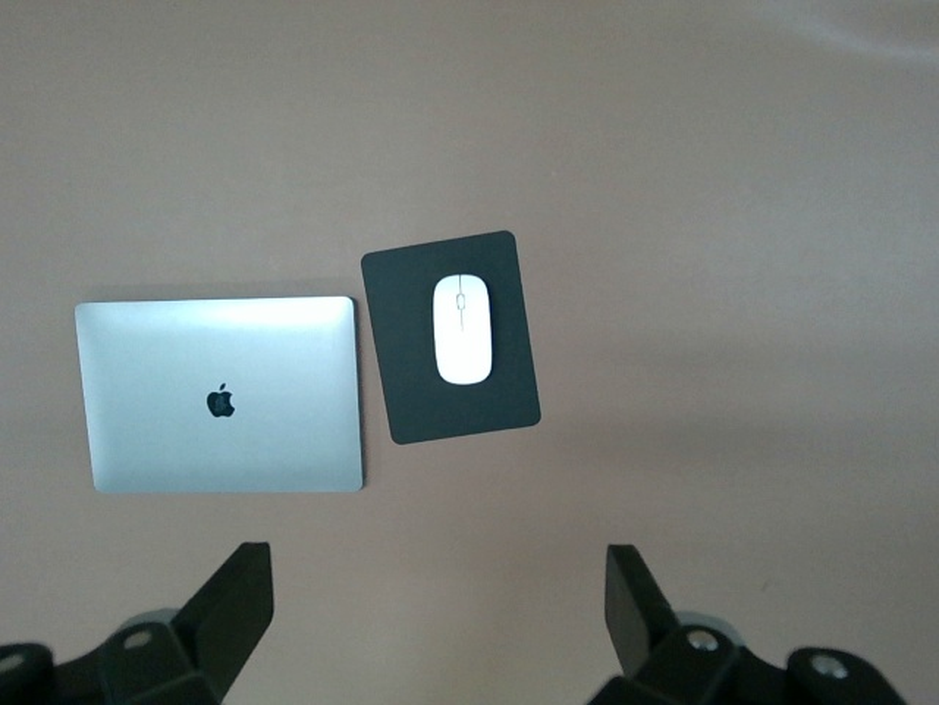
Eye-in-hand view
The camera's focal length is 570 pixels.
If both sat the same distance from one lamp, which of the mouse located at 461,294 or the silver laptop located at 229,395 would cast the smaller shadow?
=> The mouse
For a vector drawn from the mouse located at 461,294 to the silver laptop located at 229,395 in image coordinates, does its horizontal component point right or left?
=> Left
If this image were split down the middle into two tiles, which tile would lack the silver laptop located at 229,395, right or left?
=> Right
